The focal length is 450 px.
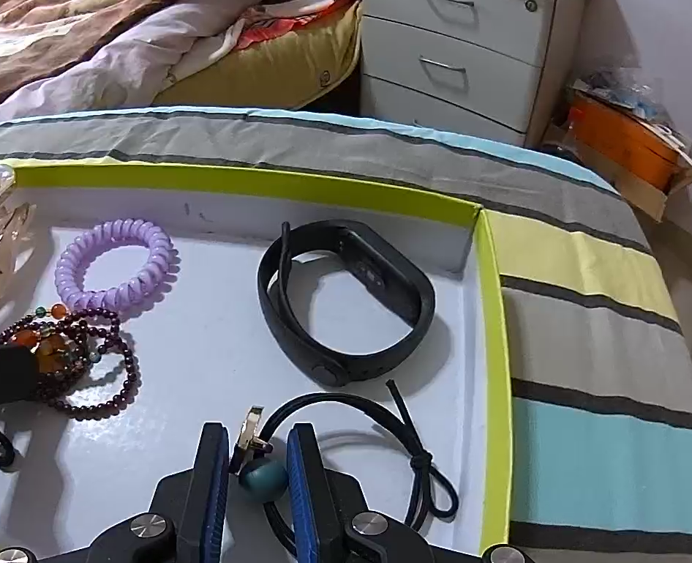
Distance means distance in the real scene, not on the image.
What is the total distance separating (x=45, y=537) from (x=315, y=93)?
2.959 ft

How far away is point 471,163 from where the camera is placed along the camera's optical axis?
0.801 ft

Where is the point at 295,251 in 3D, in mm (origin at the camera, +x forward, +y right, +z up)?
(167, -18, 11)

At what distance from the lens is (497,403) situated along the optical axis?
112 millimetres

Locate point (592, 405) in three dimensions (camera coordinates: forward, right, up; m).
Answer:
(0.145, 0.094, -0.042)

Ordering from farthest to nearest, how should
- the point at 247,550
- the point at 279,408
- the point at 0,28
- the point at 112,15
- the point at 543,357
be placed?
the point at 0,28 → the point at 112,15 → the point at 543,357 → the point at 279,408 → the point at 247,550

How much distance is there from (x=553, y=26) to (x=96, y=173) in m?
0.78

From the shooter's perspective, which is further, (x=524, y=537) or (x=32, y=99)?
(x=32, y=99)

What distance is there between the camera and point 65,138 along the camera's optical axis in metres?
0.25

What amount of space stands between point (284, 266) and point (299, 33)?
2.627ft

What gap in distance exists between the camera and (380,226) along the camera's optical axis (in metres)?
0.17

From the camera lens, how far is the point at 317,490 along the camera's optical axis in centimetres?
8.5

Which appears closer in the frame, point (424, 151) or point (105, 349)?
point (105, 349)

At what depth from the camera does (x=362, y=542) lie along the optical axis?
0.07m

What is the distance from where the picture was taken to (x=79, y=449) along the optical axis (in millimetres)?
115

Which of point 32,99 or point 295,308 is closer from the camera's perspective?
point 295,308

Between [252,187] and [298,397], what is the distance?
0.277 feet

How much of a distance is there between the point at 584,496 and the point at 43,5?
5.167 feet

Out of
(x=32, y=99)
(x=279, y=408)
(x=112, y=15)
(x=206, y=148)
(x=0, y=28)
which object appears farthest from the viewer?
(x=0, y=28)

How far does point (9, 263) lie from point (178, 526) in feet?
0.50

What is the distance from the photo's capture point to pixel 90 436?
0.12m

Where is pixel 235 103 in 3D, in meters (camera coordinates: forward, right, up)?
(0.740, -0.182, 0.319)

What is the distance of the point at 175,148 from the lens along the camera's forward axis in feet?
0.78
